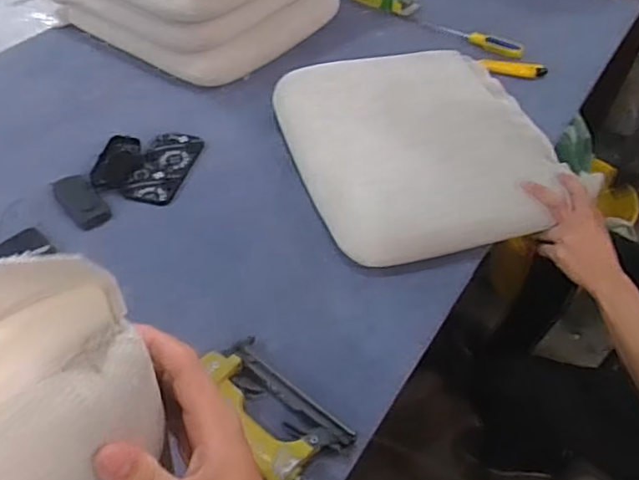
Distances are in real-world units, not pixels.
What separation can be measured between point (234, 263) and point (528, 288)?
34.97 inches

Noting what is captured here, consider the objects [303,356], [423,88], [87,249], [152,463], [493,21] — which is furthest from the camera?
[493,21]

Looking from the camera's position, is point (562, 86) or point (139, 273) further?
point (562, 86)

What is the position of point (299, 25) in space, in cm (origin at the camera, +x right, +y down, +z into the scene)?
(-4.4, -46.6, 130.2)

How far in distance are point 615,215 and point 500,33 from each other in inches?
22.23

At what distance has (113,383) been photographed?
299 millimetres

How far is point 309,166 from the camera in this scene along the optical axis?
950 millimetres

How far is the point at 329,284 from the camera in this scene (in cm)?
83.7

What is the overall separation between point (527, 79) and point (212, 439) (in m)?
1.153

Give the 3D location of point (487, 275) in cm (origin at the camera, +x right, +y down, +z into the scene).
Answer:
(43.0, 9.1, 154.3)

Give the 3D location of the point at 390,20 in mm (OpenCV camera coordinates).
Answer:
(169, -523, 1429)

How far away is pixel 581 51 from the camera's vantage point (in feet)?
3.928

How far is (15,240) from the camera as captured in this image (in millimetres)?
875

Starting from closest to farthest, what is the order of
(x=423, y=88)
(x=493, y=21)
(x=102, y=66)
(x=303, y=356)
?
(x=303, y=356) < (x=423, y=88) < (x=102, y=66) < (x=493, y=21)

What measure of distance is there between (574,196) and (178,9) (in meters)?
0.756

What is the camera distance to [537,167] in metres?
0.946

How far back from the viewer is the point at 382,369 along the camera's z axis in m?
0.764

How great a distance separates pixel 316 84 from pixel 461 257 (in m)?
0.420

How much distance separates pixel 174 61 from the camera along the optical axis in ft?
3.824

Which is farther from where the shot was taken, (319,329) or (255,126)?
(255,126)

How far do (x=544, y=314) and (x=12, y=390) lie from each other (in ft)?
4.477

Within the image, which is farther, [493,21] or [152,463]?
[493,21]

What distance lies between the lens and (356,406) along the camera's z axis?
0.723 metres
